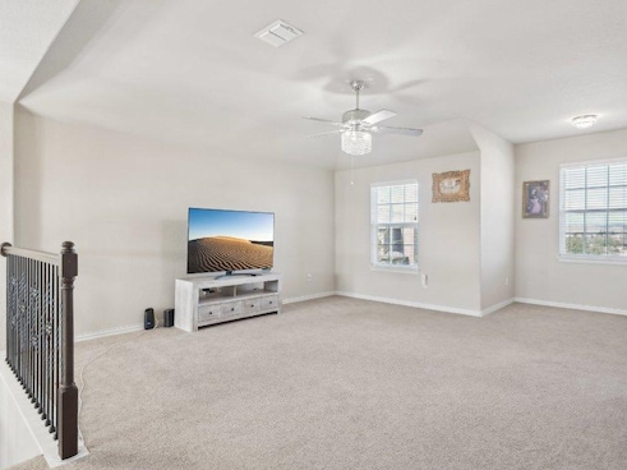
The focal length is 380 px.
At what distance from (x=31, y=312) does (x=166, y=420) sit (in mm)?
1217

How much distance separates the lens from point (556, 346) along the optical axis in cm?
403

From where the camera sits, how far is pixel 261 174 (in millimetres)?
5902

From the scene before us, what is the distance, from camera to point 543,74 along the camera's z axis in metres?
3.40

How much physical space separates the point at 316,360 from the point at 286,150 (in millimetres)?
3279

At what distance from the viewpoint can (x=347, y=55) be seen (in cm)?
285

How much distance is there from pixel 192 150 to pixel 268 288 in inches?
87.2

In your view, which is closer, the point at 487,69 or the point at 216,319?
the point at 487,69

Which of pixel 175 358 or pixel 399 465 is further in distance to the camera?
pixel 175 358

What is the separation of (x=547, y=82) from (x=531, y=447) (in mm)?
3080

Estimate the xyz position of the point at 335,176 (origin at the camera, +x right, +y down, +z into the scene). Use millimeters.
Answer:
(388, -1110, 7172)

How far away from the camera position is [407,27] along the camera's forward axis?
2.50 metres

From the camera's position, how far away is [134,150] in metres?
4.48

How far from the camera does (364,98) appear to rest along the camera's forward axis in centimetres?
378

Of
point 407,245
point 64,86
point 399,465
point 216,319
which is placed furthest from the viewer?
point 407,245

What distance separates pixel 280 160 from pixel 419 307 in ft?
10.4

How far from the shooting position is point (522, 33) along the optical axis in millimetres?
2665

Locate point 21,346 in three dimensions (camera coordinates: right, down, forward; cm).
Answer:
(-221, 84, 271)

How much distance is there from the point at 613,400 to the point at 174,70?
408cm

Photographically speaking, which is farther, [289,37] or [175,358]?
[175,358]

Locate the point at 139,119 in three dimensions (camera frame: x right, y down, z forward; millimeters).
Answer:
(-1931, -1283, 4024)

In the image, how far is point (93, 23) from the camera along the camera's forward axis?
2255 mm

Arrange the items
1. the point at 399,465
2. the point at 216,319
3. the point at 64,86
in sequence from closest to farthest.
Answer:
1. the point at 399,465
2. the point at 64,86
3. the point at 216,319
